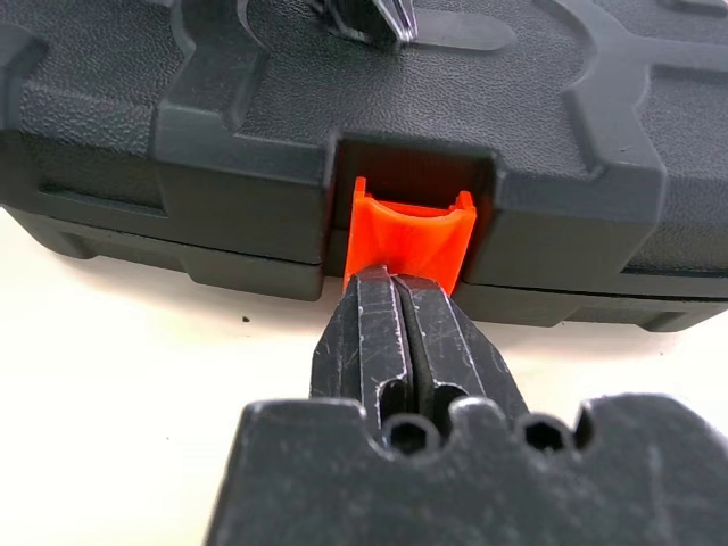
Operator: How far is it from the point at x=494, y=168 over to the point at x=242, y=139 in cm?
Robot: around 5.2 cm
Operator: What depth would a depth sensor at the camera report for the point at x=91, y=430 in cm?
Robot: around 11.0 cm
Operator: i need the depth for the point at x=81, y=60
Report lengths in cm.
Robot: around 10.1 cm
Operator: Give me the direct distance from the point at x=91, y=430 to the point at x=651, y=123. Report lengths in cm.
Robot: around 15.4 cm
Operator: From where this photo was taken, how far away is the point at x=526, y=228 in cm?
Robot: around 9.6 cm
